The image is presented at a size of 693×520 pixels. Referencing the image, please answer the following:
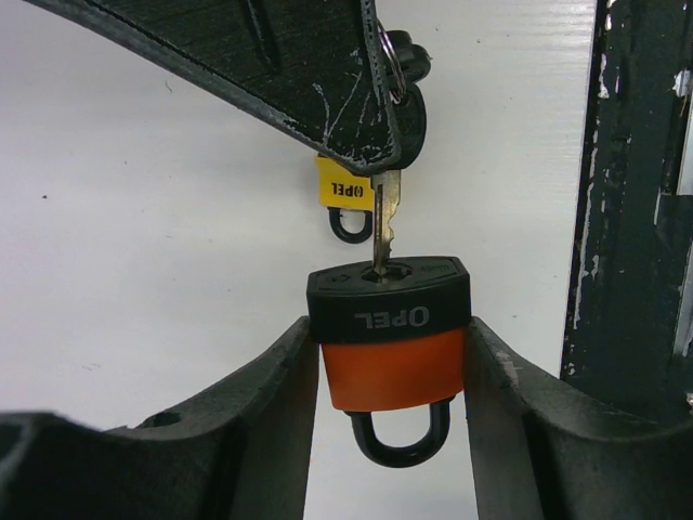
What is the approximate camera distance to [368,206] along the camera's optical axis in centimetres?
31.0

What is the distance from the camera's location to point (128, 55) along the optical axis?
1.274ft

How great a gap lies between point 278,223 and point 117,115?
0.554ft

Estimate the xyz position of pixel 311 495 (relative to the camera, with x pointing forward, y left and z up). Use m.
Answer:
(0.433, 0.031, -0.216)

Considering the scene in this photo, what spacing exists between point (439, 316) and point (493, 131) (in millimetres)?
200

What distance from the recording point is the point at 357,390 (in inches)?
5.26

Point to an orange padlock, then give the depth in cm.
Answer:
[392,363], 12.9 cm

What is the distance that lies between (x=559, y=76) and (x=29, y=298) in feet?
1.78

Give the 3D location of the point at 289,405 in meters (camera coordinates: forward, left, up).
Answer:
(0.100, 0.012, -0.031)

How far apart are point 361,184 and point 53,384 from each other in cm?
44.5

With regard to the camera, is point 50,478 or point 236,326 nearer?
point 50,478

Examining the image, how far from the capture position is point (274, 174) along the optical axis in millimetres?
360

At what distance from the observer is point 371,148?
0.371ft

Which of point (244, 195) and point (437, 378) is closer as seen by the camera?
point (437, 378)

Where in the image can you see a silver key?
(382, 221)

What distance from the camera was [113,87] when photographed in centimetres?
40.3

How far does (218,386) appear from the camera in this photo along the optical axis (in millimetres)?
92

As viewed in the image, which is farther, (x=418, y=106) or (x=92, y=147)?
(x=92, y=147)

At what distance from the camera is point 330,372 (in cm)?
13.6
